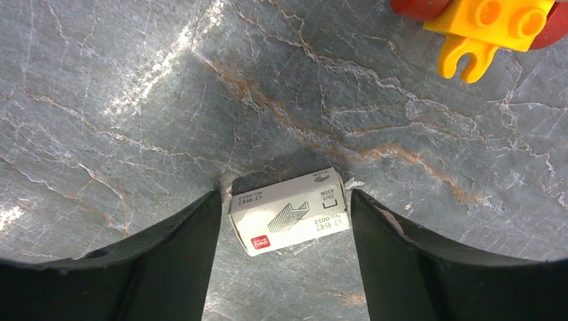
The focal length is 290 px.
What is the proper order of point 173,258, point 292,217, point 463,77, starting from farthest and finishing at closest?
point 292,217 > point 463,77 > point 173,258

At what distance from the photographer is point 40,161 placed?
5.28 inches

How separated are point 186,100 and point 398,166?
11.0 centimetres

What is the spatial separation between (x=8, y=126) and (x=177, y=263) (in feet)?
0.350

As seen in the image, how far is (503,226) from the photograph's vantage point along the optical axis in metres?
0.180

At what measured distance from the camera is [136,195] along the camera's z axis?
14.7 centimetres

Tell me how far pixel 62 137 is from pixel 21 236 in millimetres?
68

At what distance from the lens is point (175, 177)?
144mm

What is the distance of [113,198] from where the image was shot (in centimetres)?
14.7

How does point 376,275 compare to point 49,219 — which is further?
point 49,219

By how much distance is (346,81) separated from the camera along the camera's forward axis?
130mm

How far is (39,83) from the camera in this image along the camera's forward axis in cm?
11.9

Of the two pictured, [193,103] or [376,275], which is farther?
[193,103]

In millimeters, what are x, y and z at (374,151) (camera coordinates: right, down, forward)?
(44, -5, 147)

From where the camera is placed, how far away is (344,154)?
0.147 m

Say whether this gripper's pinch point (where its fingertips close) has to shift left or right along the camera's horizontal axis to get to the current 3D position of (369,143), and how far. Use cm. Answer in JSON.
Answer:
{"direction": "right", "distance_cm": 4.2}

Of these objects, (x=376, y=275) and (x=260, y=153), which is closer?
(x=376, y=275)

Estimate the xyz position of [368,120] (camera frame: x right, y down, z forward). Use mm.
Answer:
(39, -20, 139)

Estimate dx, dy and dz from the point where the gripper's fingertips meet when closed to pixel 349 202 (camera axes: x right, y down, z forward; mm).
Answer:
(35, 4, 7)

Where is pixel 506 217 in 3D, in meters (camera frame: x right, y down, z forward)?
(0.134, 0.035, 0.177)

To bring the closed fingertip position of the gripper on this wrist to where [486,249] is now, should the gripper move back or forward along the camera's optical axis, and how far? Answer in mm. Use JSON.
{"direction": "forward", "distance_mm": 39}

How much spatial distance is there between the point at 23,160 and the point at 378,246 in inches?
6.33

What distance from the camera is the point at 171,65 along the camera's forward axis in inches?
4.72

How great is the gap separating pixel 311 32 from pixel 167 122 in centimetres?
7.4

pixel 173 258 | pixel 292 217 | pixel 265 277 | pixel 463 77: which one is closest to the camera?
pixel 173 258

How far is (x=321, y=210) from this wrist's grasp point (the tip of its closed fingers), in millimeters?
20

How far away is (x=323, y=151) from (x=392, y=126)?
36mm
